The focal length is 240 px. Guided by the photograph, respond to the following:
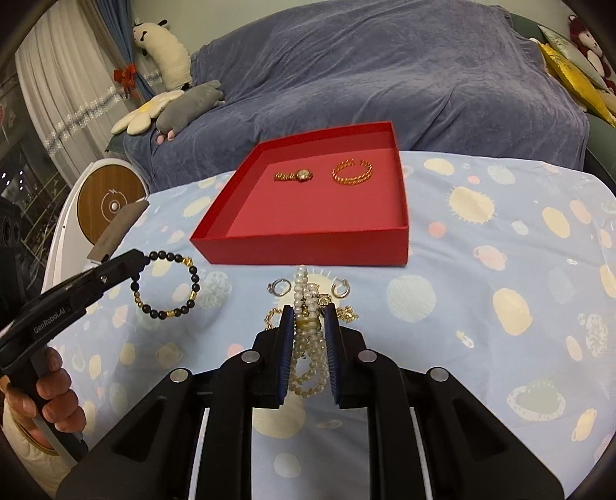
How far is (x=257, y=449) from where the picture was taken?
0.451ft

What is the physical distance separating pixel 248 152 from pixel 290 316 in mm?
889

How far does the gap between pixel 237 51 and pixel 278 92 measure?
58.0 centimetres

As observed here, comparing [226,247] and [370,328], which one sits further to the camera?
[226,247]

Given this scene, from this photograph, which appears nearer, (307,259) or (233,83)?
(307,259)

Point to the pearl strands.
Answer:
(308,327)

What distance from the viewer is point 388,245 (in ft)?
0.637

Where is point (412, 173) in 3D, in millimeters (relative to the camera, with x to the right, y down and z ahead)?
(148, -109, 301)

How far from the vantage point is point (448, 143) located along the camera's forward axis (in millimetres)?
611

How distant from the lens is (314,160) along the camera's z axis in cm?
38.9

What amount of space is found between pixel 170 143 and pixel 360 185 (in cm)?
110.0

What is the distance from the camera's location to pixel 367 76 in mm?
725

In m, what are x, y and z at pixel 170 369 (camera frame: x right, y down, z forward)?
(-0.151, 0.131, 0.204)

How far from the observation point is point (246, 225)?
32.5cm

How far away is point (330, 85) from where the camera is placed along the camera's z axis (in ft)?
2.441

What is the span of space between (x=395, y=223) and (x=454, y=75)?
85.8 centimetres

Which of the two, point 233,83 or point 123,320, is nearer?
point 123,320

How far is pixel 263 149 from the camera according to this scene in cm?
40.6
